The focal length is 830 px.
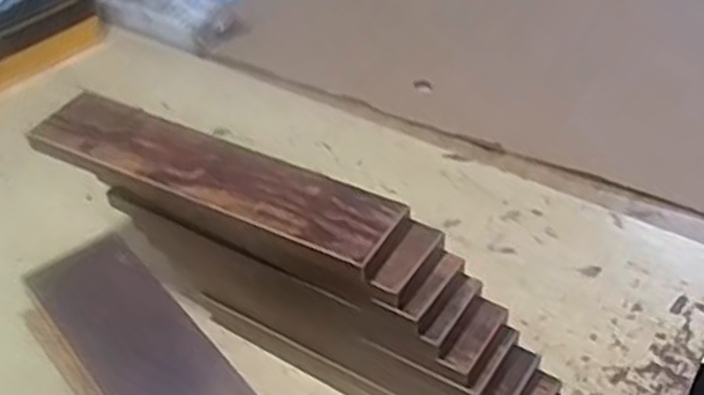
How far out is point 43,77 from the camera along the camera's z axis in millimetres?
933

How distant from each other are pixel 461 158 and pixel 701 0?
0.50 m

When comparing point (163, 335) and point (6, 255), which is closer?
point (163, 335)

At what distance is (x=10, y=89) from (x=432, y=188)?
19.05 inches

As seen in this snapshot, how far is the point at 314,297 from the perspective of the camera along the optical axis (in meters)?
0.55

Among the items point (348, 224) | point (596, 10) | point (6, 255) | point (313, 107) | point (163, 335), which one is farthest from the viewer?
point (596, 10)

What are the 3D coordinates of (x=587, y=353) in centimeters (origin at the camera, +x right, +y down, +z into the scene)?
(17.8, 11.8, 62.4)

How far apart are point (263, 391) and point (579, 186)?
14.24 inches

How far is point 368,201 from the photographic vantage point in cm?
53.3

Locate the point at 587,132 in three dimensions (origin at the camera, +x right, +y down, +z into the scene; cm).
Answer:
(24.6, -6.8, 86.5)

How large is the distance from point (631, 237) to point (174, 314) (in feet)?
1.41

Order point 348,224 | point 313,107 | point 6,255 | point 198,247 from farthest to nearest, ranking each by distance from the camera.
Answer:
point 313,107
point 6,255
point 198,247
point 348,224

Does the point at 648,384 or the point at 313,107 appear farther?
the point at 313,107

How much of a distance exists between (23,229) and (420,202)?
359 mm

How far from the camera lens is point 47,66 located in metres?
0.94

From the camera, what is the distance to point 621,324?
2.122 feet

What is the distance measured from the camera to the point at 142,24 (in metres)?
0.98

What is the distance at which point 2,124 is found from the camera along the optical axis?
0.87m

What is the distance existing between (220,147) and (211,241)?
6.6 cm

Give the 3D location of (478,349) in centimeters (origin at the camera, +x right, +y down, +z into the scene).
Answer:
(8.0, 9.6, 52.2)

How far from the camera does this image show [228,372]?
425mm

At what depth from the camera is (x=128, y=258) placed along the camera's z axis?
0.49 metres

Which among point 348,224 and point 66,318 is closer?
point 66,318
